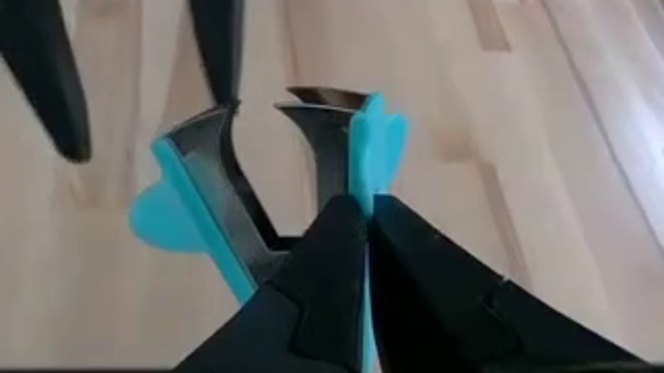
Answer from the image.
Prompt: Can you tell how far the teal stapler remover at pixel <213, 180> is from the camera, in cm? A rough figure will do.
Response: 13 centimeters

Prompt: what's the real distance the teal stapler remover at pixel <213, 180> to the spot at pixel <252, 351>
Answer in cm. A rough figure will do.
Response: 7 centimeters

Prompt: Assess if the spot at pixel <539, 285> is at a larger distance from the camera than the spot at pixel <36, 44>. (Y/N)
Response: Y

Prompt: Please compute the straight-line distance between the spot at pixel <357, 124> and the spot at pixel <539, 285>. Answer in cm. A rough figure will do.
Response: 31 centimeters

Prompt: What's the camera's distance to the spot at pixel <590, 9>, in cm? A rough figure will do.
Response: 54 centimeters

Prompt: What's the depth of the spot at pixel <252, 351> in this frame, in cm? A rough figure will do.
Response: 6 centimeters

